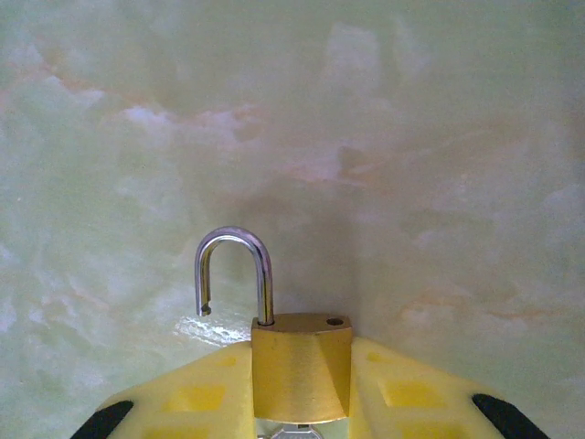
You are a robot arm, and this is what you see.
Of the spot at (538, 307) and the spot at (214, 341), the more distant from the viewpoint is the spot at (214, 341).
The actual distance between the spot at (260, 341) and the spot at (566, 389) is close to 7.3 cm.
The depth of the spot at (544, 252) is 8.0 cm.
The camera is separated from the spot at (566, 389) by 8.3 cm.
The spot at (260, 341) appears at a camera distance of 8.2 cm.
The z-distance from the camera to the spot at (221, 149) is 9.7 cm.
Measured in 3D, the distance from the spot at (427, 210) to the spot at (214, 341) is 7.1 cm.
